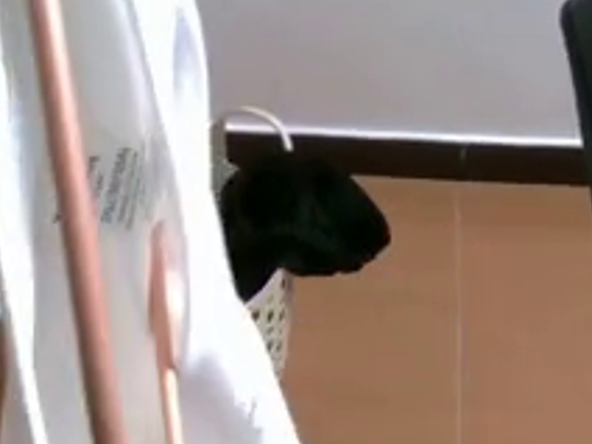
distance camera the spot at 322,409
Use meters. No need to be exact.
approx. 1.4 m
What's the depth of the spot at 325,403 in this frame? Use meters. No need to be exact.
approx. 1.4 m
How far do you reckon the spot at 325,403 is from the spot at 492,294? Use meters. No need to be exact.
approx. 0.4 m
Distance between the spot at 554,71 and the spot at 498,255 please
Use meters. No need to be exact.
approx. 0.3 m
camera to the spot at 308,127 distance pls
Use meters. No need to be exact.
approx. 1.8 m
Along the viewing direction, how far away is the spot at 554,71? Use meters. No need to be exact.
approx. 1.7 m
